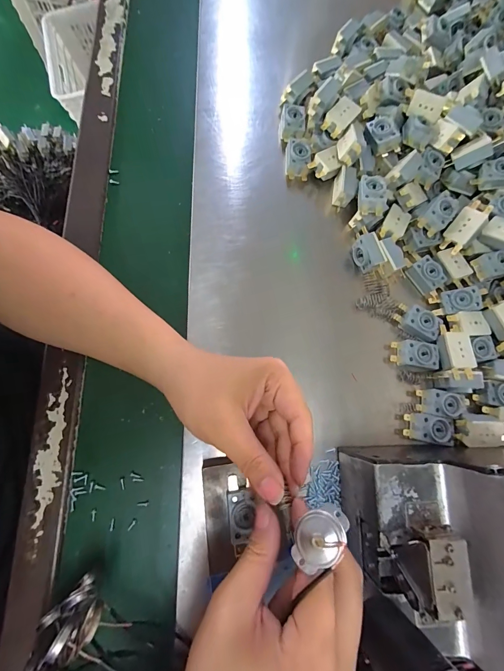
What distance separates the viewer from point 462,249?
1.174 ft

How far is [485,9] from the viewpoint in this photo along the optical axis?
17.15 inches

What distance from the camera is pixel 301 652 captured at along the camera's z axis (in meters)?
0.151

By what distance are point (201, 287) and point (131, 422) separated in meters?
0.152

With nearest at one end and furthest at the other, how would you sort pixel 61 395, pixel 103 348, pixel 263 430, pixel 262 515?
pixel 262 515 < pixel 263 430 < pixel 103 348 < pixel 61 395

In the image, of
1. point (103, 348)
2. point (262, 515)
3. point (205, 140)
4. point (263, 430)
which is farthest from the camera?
point (205, 140)

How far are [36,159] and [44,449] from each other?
2.694 feet

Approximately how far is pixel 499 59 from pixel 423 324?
0.352 meters

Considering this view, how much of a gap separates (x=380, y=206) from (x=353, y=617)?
13.40 inches

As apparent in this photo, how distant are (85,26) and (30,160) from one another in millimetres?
702

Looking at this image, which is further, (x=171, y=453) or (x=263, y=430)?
(x=171, y=453)

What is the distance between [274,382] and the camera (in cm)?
23.1

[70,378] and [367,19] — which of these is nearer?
[70,378]

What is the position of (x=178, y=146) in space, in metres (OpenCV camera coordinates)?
(-0.090, -0.234, 0.388)

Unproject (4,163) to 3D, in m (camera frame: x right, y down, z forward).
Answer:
(-0.614, -0.430, 0.797)

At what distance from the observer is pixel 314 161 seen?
361 mm

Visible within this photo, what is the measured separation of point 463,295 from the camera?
339 millimetres

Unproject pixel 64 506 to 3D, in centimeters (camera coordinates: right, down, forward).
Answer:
(-17.0, 15.5, 29.8)

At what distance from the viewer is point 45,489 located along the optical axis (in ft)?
0.977

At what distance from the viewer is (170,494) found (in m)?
0.308

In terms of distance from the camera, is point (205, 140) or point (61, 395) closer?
point (61, 395)

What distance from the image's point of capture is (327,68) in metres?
0.389

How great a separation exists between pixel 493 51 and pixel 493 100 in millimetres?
63
